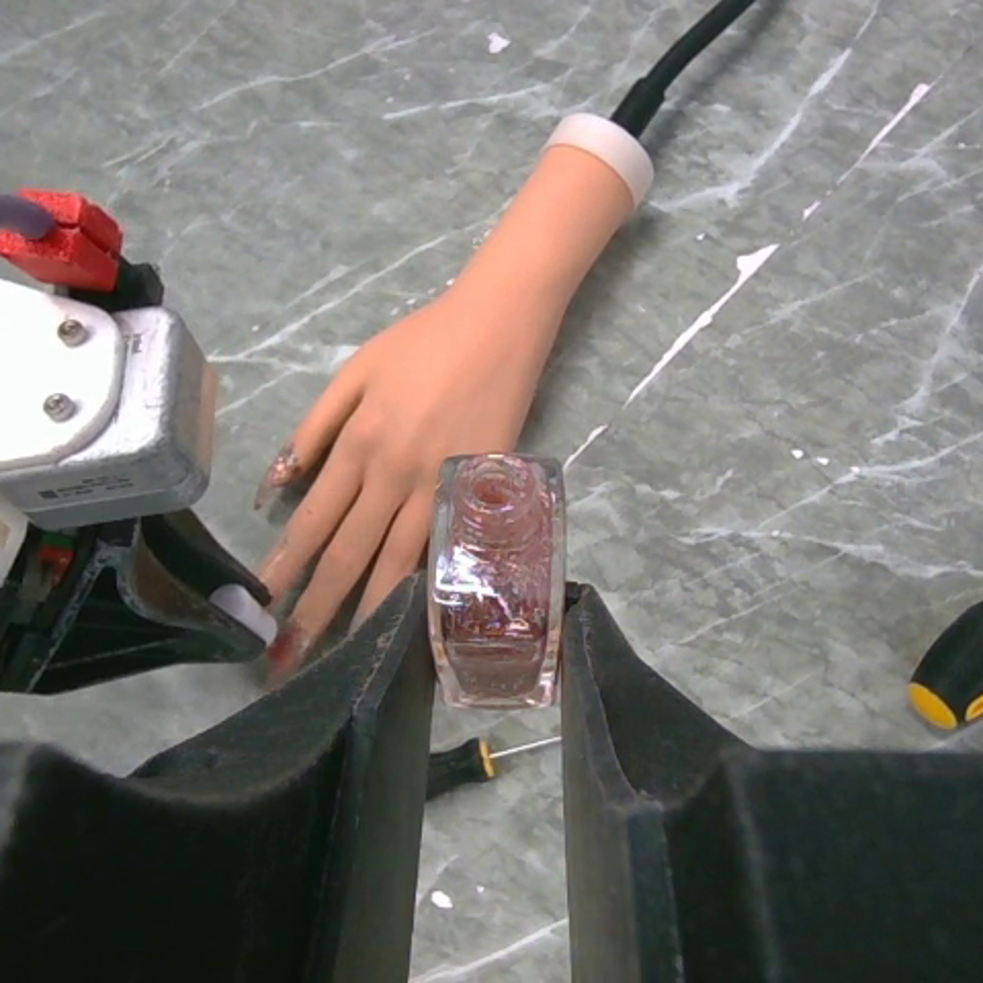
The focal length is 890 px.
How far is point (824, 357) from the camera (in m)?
0.382
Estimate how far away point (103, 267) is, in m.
0.194
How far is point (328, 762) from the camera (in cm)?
7.5
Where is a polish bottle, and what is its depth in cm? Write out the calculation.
Location: (496, 547)
Endpoints: (496, 455), (496, 707)
Size in pixels = 707 - 455 = 252 px
Physical size ≈ 4.0 cm
Distance from the camera = focal length · physical size / size in pixels = 890 · 4.0 / 252 = 14.1 cm
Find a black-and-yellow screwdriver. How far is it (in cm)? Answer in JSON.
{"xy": [979, 660], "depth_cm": 31.4}
